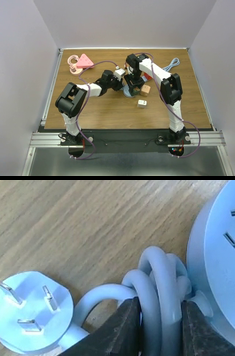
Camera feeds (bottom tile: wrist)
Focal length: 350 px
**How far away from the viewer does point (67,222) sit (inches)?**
Looks like 7.4 in.

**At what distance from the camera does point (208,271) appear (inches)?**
Depth: 5.7 in.

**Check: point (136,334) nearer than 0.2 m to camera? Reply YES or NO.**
YES.

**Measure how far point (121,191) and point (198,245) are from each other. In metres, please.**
Around 0.057 m, point to point.

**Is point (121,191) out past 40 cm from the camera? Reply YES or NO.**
NO.

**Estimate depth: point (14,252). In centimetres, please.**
Approximately 18.7 cm.

